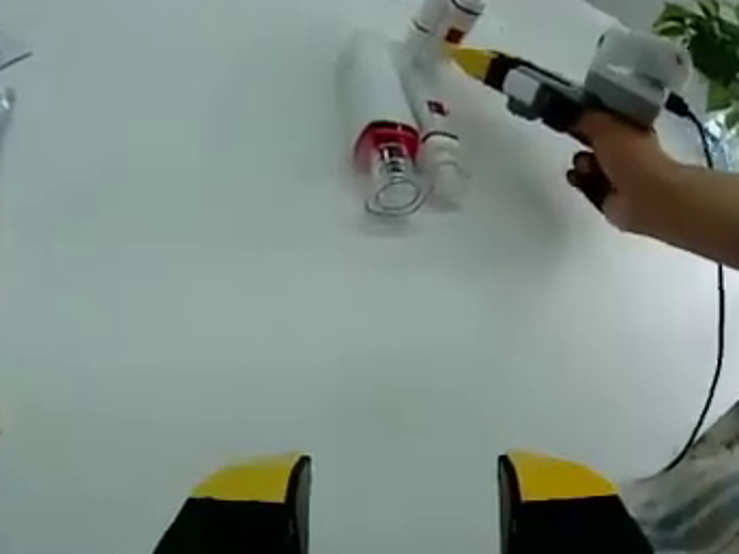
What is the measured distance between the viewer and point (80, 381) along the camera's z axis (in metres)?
0.168

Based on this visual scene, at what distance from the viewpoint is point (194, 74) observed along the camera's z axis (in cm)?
28.6

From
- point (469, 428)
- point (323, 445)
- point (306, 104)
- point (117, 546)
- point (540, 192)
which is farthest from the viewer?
point (540, 192)

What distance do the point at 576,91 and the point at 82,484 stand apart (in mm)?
386

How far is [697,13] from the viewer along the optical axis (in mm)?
725

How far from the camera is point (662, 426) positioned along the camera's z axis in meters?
0.296

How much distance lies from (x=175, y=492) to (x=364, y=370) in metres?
0.111

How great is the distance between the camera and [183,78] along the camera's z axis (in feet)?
0.917

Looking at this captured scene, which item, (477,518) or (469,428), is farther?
(469,428)

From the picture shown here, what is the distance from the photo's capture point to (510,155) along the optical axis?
38.9 centimetres

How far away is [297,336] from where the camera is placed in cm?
22.4

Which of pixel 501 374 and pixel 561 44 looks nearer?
pixel 501 374

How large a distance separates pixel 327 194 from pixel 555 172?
0.824 feet

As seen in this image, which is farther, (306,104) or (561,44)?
(561,44)

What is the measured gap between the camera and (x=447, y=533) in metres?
0.198

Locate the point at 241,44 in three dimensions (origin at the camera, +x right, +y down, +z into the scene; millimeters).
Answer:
(-107, -187, 323)

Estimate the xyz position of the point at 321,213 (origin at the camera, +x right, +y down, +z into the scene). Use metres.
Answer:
(-0.029, -0.037, 0.268)

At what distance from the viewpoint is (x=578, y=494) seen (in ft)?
0.255

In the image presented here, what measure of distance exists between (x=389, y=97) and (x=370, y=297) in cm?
14.6

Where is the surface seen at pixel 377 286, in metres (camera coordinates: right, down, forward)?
(0.004, 0.006, 0.258)

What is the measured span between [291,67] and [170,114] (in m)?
0.114

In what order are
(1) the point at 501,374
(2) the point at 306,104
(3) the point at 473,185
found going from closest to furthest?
1. (1) the point at 501,374
2. (2) the point at 306,104
3. (3) the point at 473,185

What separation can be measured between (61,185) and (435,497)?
0.841 feet
